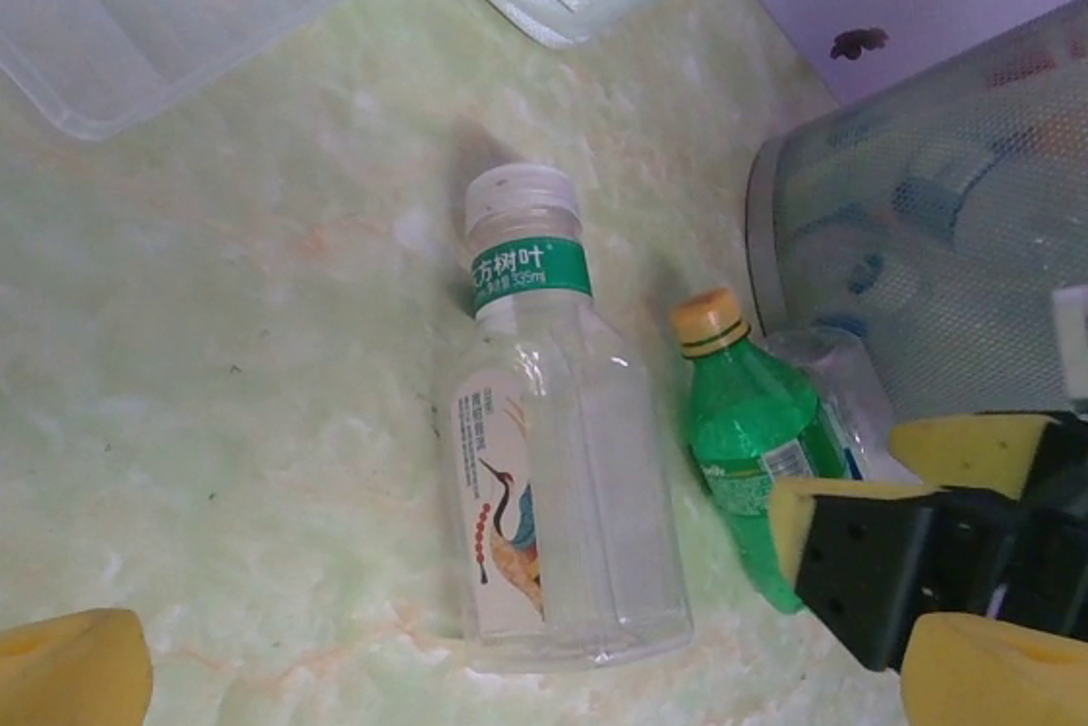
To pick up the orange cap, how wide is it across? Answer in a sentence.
A gripper closing on the orange cap needs an opening of about 1.1 in.
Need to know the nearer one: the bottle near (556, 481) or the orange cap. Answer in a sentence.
Of the bottle near (556, 481) and the orange cap, the one in front from the camera's view is the bottle.
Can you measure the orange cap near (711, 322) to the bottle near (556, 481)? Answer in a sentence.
The straight-line distance between the orange cap near (711, 322) and the bottle near (556, 481) is 5.6 in.
